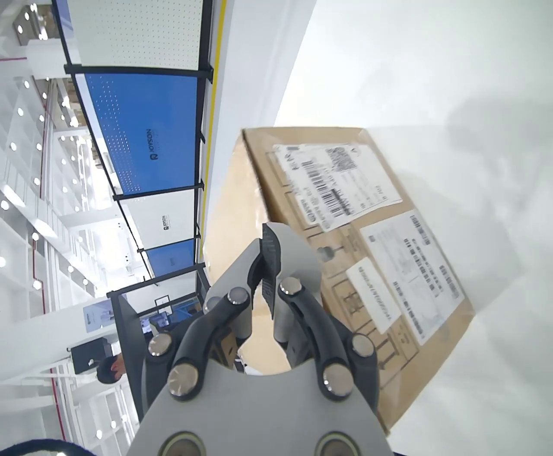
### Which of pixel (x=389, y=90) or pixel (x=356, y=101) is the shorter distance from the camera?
pixel (x=389, y=90)

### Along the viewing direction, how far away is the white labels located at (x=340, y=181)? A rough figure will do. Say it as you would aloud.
nineteen centimetres

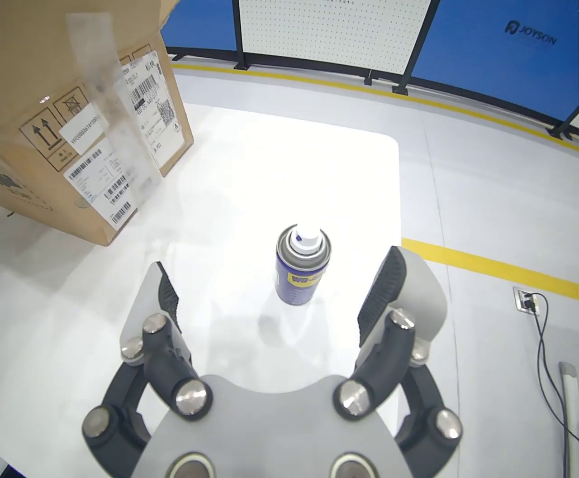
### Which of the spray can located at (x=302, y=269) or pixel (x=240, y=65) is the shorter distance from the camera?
the spray can located at (x=302, y=269)

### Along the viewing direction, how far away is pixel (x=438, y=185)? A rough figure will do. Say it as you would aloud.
one hundred twenty-seven centimetres

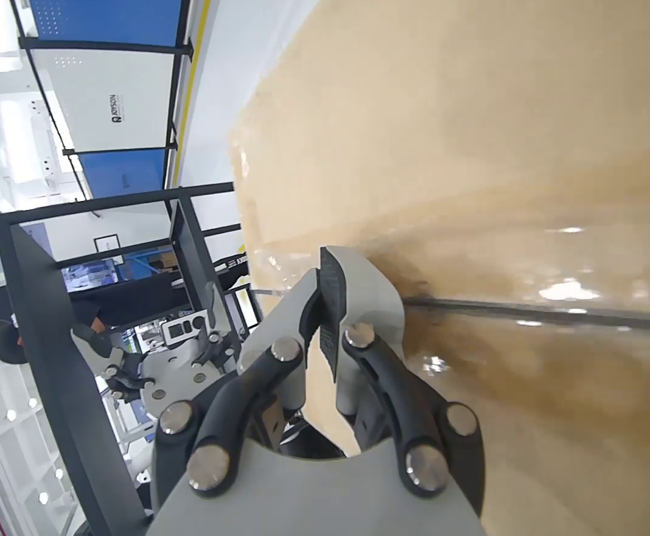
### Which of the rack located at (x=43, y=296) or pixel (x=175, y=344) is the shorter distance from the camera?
pixel (x=175, y=344)

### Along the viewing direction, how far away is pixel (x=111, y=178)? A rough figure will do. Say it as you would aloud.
two hundred ninety-eight centimetres

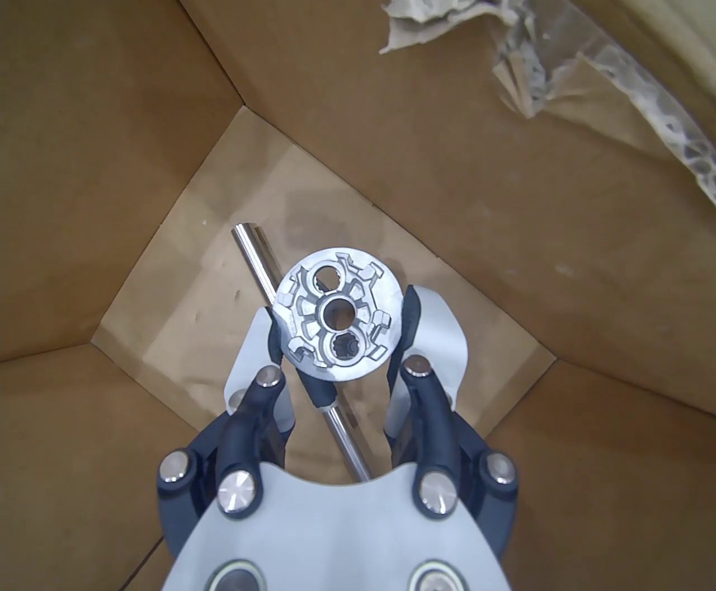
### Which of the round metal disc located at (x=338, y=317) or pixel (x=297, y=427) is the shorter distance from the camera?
the round metal disc located at (x=338, y=317)

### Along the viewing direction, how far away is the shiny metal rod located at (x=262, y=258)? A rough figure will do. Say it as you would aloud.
eighteen centimetres

